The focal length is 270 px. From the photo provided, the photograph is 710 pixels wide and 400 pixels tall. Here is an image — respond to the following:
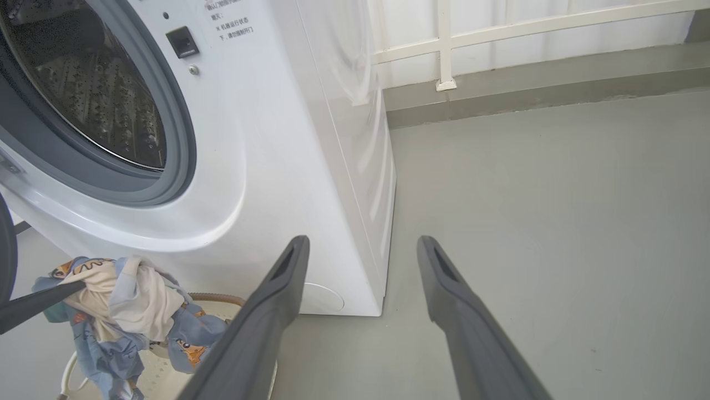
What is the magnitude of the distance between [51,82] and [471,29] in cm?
104.3

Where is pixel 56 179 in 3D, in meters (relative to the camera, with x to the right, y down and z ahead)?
(-0.420, -0.031, 0.368)

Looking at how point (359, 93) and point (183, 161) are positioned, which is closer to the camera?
point (183, 161)

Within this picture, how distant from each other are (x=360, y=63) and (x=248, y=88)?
245 mm

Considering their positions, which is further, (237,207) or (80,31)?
(80,31)

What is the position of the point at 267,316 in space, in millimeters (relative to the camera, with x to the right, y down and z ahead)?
(-22, 29, 68)

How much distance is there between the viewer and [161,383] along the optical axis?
45.2cm

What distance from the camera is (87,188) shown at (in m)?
0.37

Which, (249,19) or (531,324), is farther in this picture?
(531,324)

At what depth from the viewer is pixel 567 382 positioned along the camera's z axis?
0.34m

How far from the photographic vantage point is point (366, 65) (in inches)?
17.87

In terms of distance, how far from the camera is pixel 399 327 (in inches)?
17.64

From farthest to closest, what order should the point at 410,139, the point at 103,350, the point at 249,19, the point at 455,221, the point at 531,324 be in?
the point at 410,139 > the point at 455,221 > the point at 531,324 > the point at 103,350 > the point at 249,19

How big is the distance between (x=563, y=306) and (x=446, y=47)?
81.4cm

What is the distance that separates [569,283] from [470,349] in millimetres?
504

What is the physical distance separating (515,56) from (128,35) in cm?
112.5

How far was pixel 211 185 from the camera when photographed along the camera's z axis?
0.33 m

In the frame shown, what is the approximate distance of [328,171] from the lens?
26.6cm

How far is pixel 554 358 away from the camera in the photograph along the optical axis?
0.36m

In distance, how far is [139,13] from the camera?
0.693ft

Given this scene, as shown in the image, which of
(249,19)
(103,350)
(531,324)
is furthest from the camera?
(531,324)

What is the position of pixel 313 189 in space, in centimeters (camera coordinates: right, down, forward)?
(-4.1, -1.1, 28.3)

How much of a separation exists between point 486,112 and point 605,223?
57.1 cm
